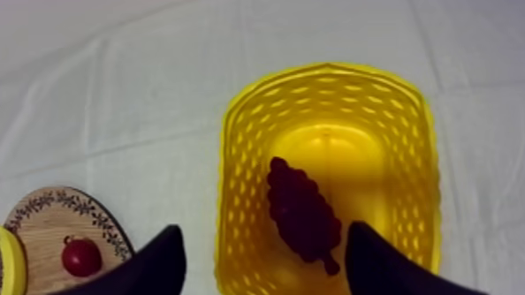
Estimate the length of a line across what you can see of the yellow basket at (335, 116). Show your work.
Real size: about 17.9 cm
Edges: (220, 191), (438, 193)
Size in the image = sqrt((438 - 220)^2 + (193 - 191)^2) = 218 px
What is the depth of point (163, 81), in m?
0.425
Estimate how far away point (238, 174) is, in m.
0.310
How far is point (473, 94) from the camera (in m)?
0.369
